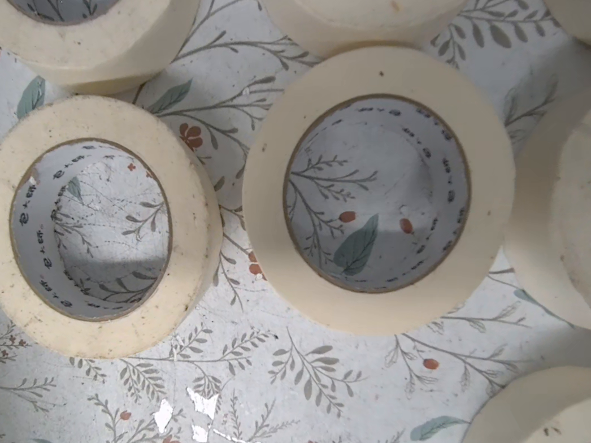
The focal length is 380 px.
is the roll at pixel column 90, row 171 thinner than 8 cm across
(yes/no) no
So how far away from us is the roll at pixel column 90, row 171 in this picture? From where the picture was taken, the roll at pixel column 90, row 171 is about 21.6 cm away.
